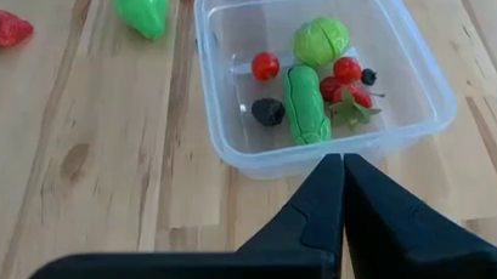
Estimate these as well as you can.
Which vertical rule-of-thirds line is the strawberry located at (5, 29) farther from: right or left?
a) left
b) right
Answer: b
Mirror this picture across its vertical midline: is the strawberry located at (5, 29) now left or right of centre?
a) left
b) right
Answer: b
